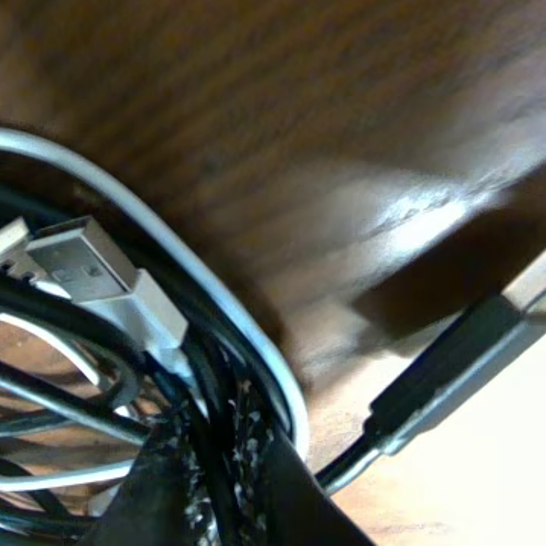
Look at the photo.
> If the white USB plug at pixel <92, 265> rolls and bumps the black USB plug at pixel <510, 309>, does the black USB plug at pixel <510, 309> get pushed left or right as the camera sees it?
Right.
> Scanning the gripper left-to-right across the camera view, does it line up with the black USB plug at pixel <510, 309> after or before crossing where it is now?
After.
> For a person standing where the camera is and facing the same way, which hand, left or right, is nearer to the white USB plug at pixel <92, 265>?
Left.
